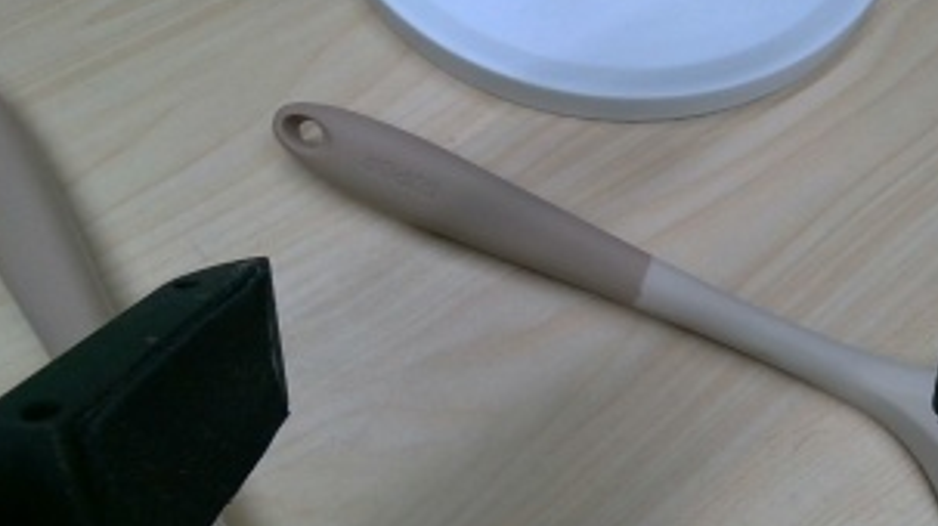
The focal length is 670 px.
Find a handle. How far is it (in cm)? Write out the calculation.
Position in the image: (400, 174)
Edges: (276, 117), (639, 282)
Span in the image = sqrt((639 - 276)**2 + (282 - 117)**2) = 399 px
Actual span ~ 11.6 cm
Distance = focal length * actual span / span in the image = 670 * 11.6 / 399 = 19.5 cm
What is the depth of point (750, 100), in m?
0.219
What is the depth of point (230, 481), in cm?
7.9
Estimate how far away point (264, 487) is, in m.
0.173
